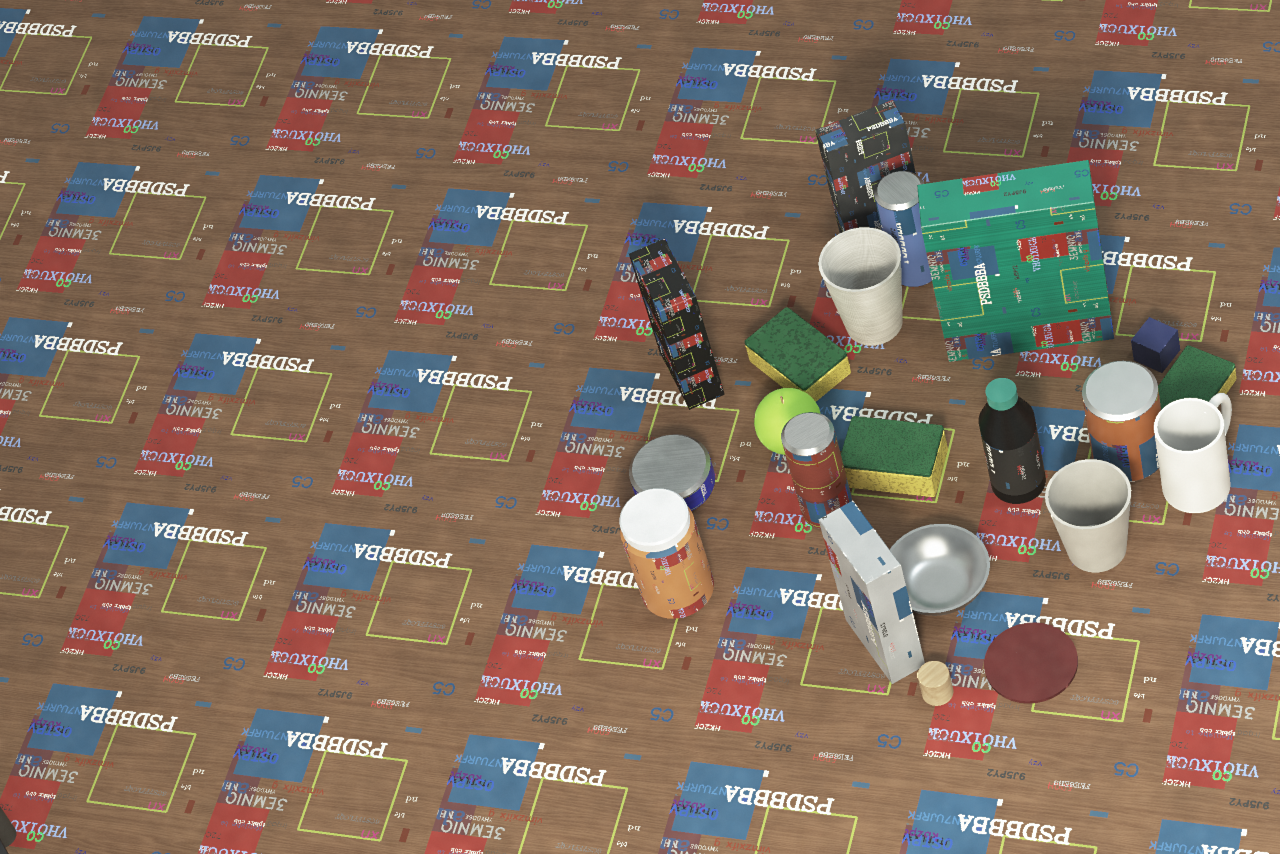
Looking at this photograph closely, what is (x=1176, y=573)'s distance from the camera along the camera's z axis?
3405 mm

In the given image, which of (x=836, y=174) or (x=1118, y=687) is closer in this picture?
(x=1118, y=687)

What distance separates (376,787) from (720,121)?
89.5 cm

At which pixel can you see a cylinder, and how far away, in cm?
(935,683), 334.4 cm

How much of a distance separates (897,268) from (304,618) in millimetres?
705

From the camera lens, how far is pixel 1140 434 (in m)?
3.42

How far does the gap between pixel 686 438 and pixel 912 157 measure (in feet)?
1.26

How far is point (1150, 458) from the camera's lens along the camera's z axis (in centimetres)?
345.6

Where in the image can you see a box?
(677,323)

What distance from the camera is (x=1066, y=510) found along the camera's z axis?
3425 millimetres

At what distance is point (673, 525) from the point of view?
11.141 ft

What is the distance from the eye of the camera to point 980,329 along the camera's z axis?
357.5 centimetres

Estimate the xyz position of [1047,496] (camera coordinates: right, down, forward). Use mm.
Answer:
(394, 67, 3378)

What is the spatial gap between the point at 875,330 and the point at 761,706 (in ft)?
1.47

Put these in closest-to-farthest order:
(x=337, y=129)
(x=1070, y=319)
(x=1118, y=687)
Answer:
(x=1118, y=687)
(x=1070, y=319)
(x=337, y=129)

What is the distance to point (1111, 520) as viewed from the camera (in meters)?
3.35

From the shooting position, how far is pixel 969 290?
3.52 metres

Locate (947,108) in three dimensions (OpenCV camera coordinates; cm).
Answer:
(33.7, -34.9, 382.8)
